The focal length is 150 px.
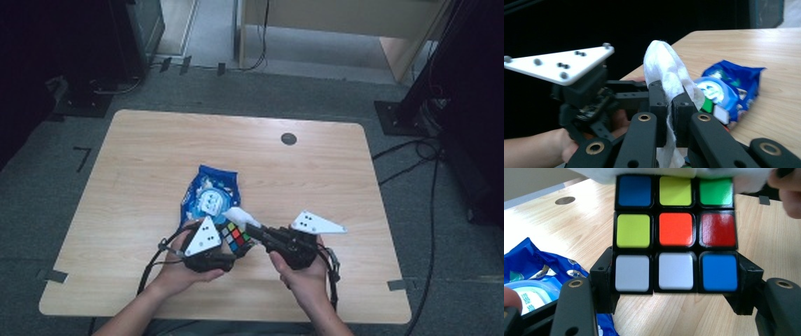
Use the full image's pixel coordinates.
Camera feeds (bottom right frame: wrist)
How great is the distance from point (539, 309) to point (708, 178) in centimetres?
9.7

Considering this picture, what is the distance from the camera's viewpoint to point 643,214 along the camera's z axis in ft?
0.238

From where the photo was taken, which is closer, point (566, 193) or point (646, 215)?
point (646, 215)

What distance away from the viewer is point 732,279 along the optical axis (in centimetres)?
7.2

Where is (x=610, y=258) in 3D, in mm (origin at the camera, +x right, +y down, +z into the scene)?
(-23, 4, 86)

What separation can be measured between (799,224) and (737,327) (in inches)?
10.32

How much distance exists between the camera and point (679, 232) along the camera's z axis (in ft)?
0.236

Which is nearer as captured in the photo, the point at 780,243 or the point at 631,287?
the point at 631,287

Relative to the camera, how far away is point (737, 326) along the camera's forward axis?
0.152m

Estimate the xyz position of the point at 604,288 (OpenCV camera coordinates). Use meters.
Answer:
(-0.023, 0.018, 0.073)

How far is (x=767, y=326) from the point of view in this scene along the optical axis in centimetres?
6.3

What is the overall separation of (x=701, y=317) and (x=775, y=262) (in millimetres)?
147

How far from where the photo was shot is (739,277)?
0.239 feet

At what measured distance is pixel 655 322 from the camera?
0.158 m

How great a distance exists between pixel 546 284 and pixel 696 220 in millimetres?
176

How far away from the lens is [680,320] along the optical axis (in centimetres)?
15.8

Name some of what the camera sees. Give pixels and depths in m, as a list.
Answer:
- blue wipes packet (532, 273): 0.195 m

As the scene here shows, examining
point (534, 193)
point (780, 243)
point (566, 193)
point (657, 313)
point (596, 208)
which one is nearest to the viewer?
point (657, 313)
